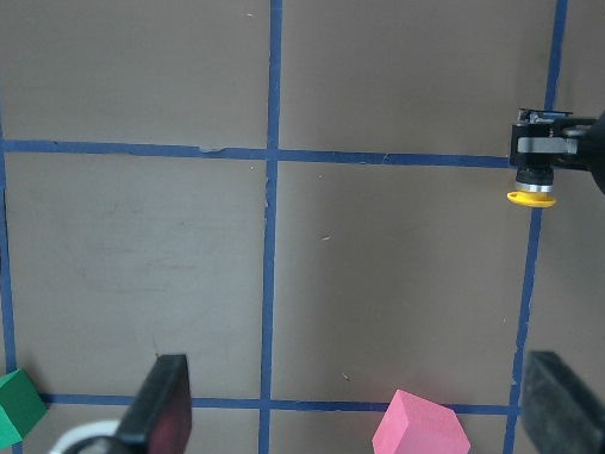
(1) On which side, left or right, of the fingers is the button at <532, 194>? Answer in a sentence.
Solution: In this image, the button at <532, 194> sits on the gripper's right.
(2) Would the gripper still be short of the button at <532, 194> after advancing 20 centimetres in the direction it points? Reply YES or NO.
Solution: YES
